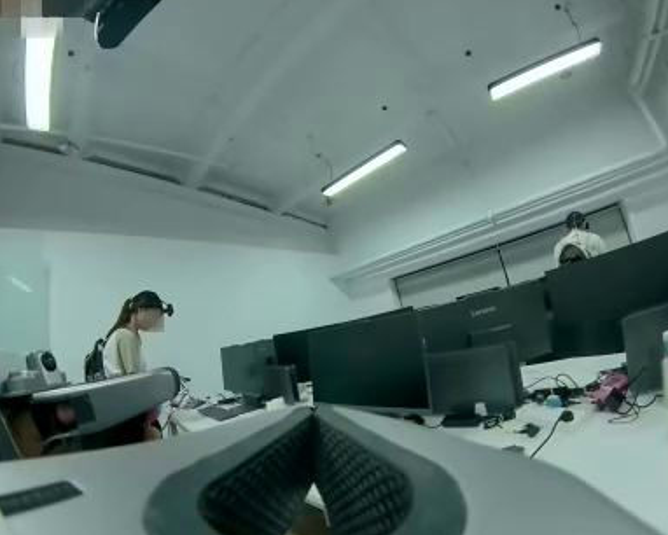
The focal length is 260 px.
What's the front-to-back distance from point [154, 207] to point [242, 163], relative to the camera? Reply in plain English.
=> Subtracting the depth of point [154, 207] from that of point [242, 163] gives 0.50 m.
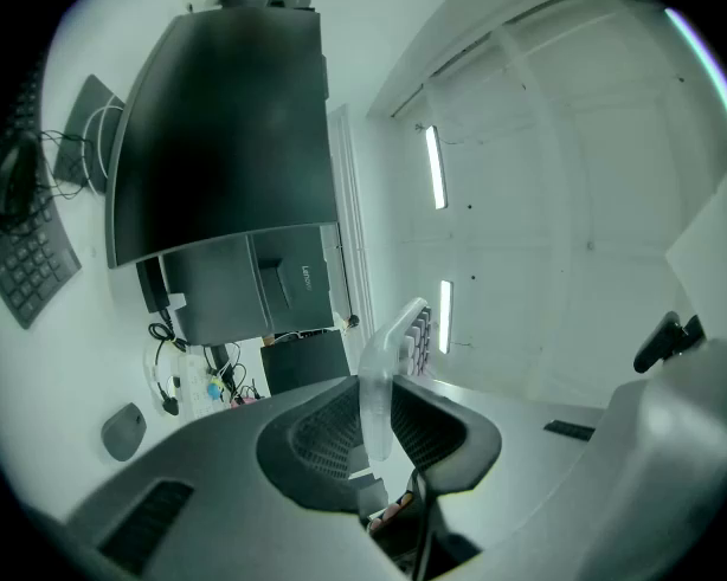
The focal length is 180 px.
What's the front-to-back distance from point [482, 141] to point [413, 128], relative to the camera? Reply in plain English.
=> Subtracting the depth of point [482, 141] from that of point [413, 128] gives 0.96 m.
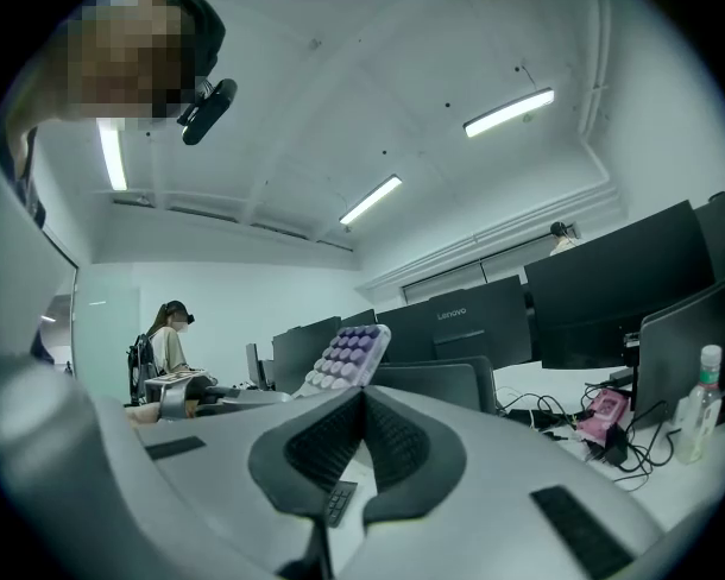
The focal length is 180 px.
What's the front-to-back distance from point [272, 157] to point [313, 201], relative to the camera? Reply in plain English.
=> Subtracting the depth of point [272, 157] from that of point [313, 201] gives 1.14 m.
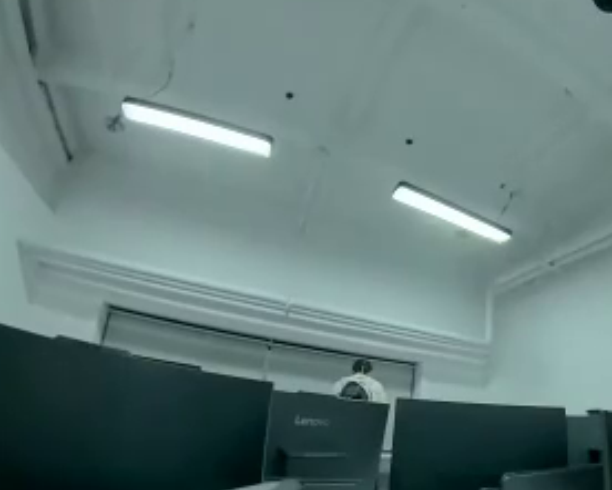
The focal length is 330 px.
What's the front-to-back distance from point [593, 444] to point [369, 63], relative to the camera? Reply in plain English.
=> Subtracting the depth of point [593, 444] from that of point [369, 63] gives 1.71 m.
